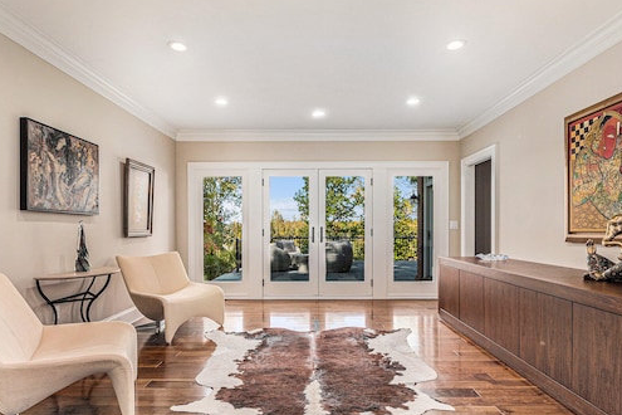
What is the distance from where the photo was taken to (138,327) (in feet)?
13.5

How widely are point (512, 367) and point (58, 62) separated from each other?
4.32 meters

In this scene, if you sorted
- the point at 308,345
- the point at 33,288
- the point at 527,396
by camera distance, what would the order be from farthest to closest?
the point at 308,345 → the point at 33,288 → the point at 527,396

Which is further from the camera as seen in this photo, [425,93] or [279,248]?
[279,248]

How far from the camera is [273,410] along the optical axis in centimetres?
222

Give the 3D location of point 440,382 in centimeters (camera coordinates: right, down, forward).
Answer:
(91, 123, 262)

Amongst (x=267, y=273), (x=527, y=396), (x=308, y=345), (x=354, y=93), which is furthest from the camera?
(x=267, y=273)

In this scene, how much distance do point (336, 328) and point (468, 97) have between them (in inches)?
115

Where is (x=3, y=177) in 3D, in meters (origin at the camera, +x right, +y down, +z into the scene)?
(-2.10, -0.20, 2.62)

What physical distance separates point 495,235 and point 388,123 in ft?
6.66

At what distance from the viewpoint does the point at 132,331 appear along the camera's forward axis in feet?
8.22

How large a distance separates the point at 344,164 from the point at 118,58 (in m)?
3.28

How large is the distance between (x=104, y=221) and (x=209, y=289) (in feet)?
4.05

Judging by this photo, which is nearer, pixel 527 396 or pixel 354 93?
pixel 527 396

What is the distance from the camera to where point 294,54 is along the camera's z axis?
10.4 feet

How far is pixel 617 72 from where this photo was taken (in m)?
2.70

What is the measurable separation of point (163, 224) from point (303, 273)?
211 cm

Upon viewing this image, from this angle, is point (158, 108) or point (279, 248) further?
point (279, 248)

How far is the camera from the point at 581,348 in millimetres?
2130

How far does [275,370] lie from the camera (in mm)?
2864

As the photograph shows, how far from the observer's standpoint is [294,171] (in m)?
5.72

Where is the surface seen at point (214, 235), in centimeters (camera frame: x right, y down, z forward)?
(-146, 43, 574)

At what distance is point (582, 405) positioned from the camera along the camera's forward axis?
2101mm
